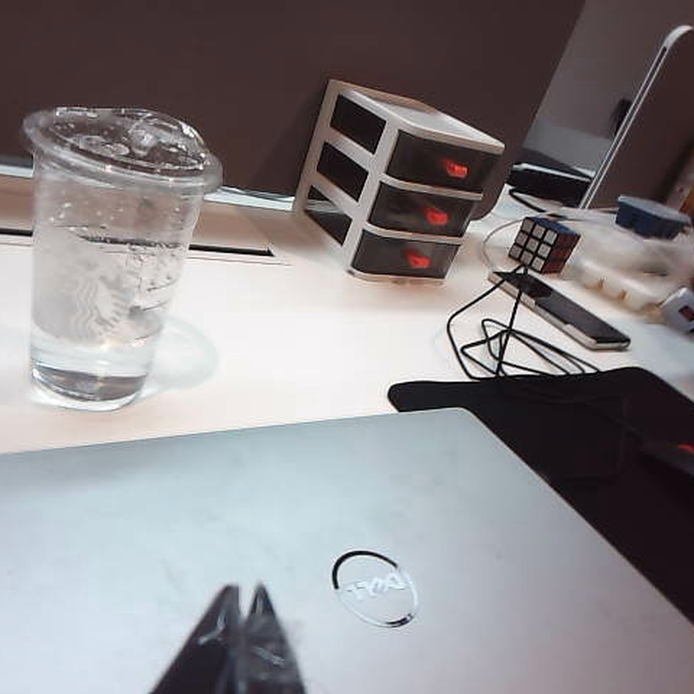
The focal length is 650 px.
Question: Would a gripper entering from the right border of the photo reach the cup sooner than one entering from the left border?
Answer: no

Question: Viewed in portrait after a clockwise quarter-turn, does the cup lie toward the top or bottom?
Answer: top

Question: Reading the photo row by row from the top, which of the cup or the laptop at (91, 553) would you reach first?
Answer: the cup

